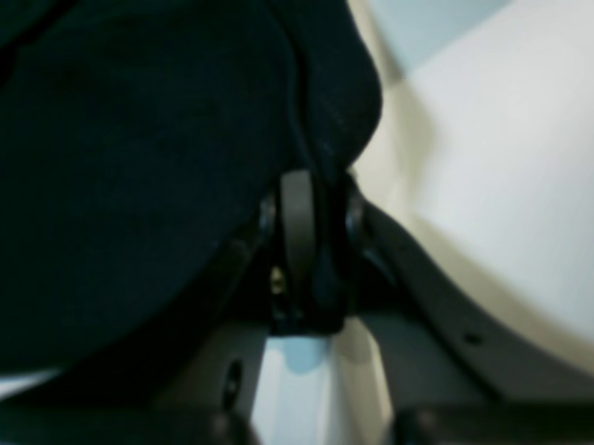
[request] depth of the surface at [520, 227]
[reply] 11.3cm
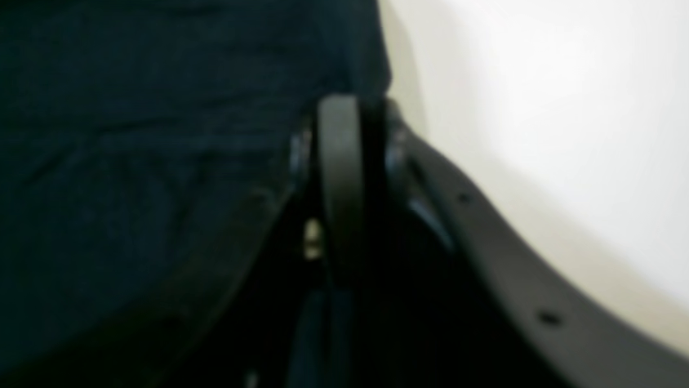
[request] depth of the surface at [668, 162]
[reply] 10.1cm
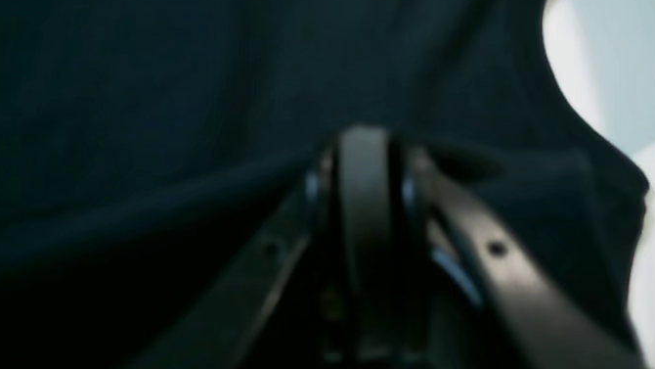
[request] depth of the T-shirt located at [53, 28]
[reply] 29.3cm
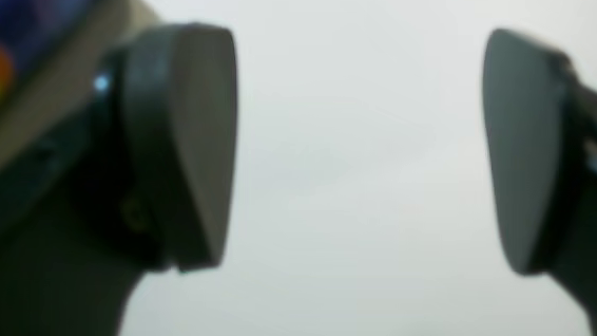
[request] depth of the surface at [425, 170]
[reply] 21.8cm
